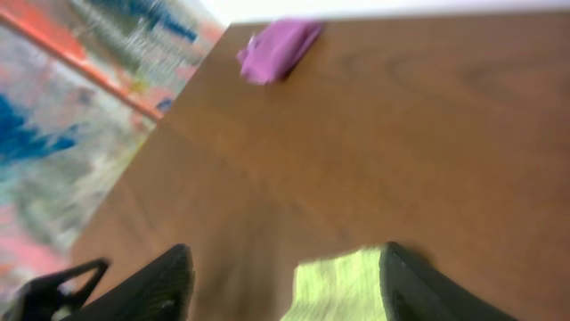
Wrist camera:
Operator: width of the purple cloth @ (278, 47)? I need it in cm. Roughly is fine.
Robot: Approximately 16 centimeters.
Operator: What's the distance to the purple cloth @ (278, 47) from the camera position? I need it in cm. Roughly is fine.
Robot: It's 55 centimeters away.
